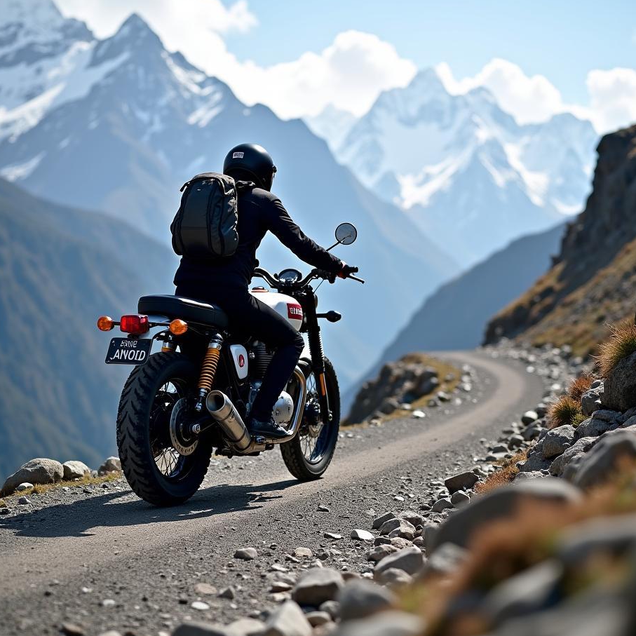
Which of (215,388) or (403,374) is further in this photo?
(403,374)

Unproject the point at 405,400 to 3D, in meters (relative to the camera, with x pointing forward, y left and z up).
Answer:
(34.90, -3.54, -3.35)

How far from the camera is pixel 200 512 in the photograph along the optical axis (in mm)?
9155

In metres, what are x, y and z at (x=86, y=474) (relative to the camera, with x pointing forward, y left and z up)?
(12.94, 3.45, -2.33)

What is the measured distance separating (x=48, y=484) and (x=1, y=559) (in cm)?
469

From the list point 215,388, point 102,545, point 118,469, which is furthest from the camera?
point 118,469

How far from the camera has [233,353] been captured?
9.63 metres

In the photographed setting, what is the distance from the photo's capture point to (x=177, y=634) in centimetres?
466

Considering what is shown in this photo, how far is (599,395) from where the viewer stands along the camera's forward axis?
10.1 metres

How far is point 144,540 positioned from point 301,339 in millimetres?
3368

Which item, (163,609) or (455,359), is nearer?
(163,609)

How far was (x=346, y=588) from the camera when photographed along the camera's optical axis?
14.3ft

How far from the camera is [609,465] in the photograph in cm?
485

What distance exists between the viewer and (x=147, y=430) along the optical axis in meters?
8.51

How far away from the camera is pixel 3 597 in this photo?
226 inches

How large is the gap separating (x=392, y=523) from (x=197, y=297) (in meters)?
3.20

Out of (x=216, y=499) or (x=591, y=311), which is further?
(x=591, y=311)

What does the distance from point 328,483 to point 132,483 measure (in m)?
3.27

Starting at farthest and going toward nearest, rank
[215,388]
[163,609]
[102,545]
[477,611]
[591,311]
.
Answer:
[591,311], [215,388], [102,545], [163,609], [477,611]

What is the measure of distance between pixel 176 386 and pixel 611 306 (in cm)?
5493

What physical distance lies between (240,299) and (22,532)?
3253mm

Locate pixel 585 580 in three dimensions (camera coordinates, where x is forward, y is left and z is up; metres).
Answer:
(2.98, -0.92, -0.90)

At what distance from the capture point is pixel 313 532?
8.37 meters
